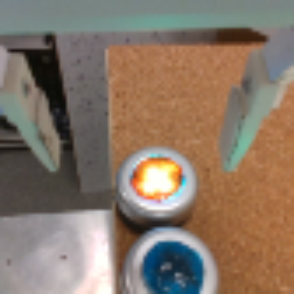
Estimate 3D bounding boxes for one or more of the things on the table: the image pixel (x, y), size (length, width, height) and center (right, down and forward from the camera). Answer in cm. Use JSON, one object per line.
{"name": "silver metal can", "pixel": [148, 215], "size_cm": [6.6, 6.5, 3.8], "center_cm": [0.7, 3.9, 30.9]}

